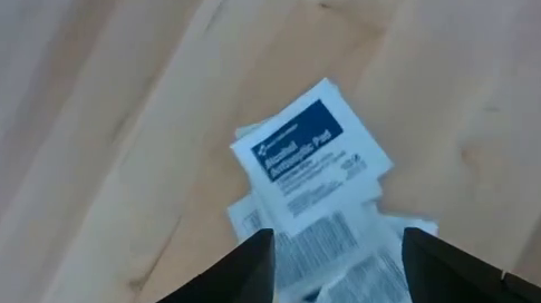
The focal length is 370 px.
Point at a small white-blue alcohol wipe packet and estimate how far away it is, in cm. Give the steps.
Location: (312, 159)
Edge pixels: (261, 198), (363, 126)
Size in pixels = √((363 - 261)² + (198 - 126)²) = 125 px
True size ≈ 5.2 cm
Distance = focal length · true size / size in pixels = 370 · 5.2 / 125 = 15.4 cm
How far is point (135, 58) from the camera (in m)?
0.181
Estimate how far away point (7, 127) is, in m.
0.192
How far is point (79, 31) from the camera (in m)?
0.190
